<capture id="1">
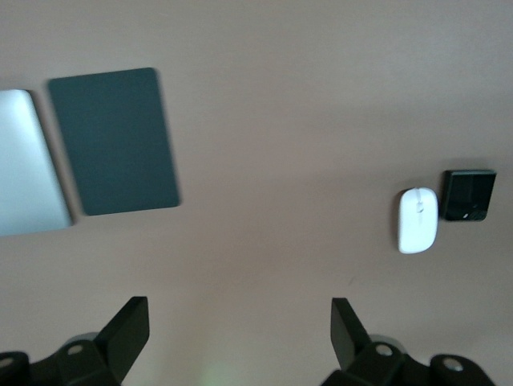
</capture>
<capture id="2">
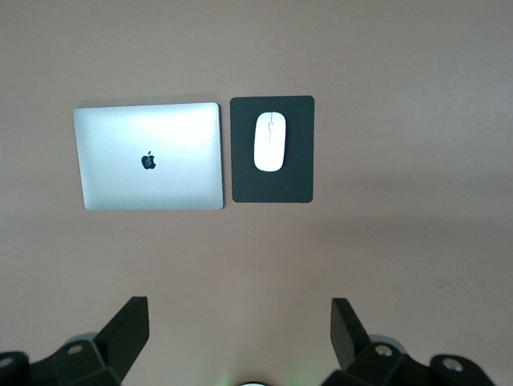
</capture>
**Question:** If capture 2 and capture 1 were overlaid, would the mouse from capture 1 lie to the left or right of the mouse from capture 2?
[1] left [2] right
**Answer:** [2] right

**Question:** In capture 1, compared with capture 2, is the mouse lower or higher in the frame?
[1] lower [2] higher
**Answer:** [1] lower

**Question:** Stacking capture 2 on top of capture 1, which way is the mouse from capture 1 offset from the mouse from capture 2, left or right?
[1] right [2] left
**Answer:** [1] right

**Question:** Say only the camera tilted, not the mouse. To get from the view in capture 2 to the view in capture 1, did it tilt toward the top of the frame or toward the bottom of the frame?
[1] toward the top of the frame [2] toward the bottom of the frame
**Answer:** [1] toward the top of the frame

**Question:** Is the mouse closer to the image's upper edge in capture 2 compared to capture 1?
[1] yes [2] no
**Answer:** [1] yes

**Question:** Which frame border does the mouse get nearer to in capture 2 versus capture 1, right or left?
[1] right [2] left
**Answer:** [2] left

